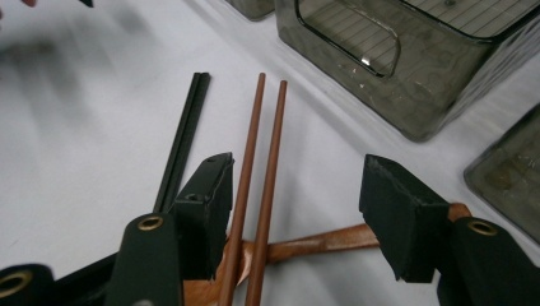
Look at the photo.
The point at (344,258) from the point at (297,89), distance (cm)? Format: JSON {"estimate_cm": 12.0}
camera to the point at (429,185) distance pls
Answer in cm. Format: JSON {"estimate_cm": 15.5}
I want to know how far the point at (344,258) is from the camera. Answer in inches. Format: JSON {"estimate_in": 5.7}
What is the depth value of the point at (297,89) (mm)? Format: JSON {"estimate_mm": 205}
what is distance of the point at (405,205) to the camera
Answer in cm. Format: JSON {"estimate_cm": 7.2}
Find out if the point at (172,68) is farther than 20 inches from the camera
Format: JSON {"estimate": false}
